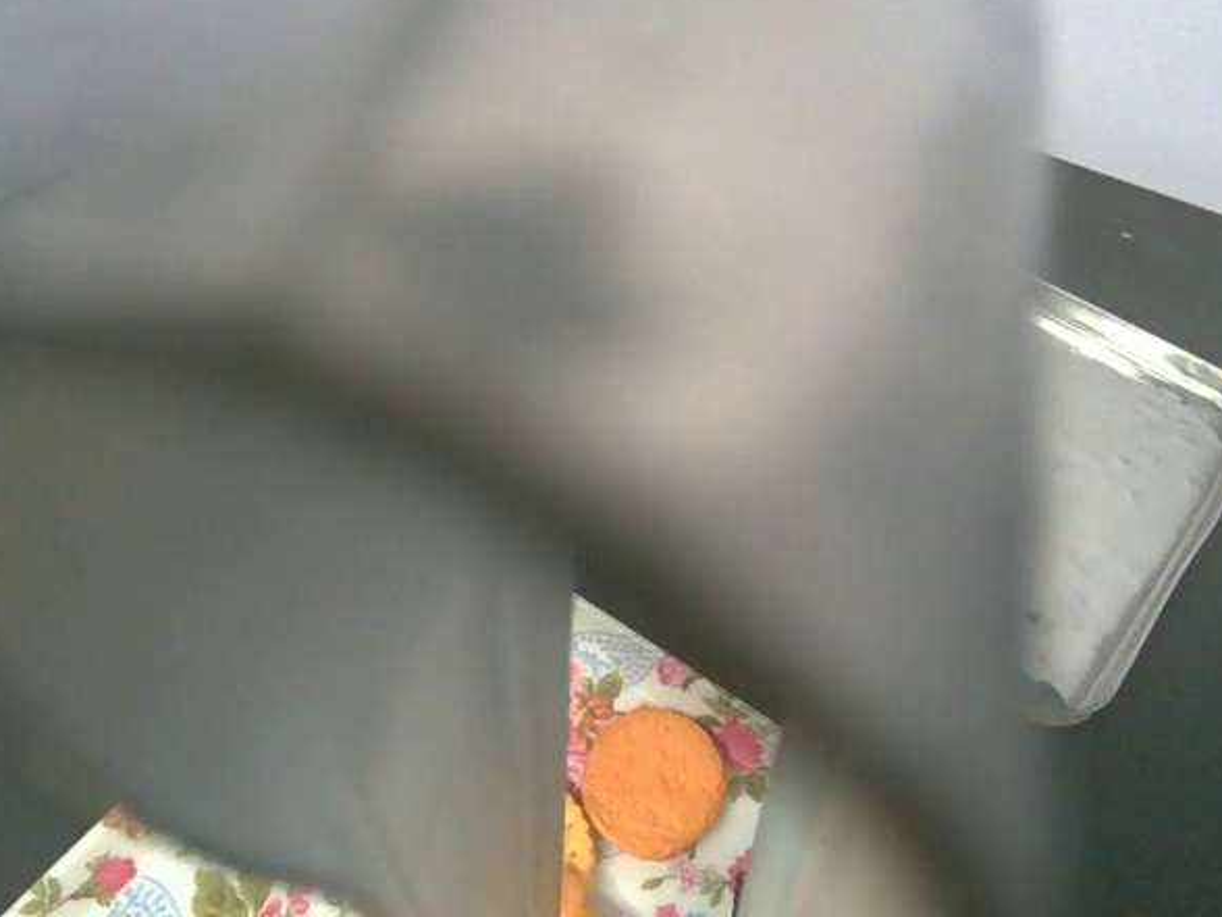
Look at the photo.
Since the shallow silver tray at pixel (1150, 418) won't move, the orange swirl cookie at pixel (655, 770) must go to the right in the image to meet it.
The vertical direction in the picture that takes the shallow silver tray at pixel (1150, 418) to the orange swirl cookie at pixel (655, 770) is down.
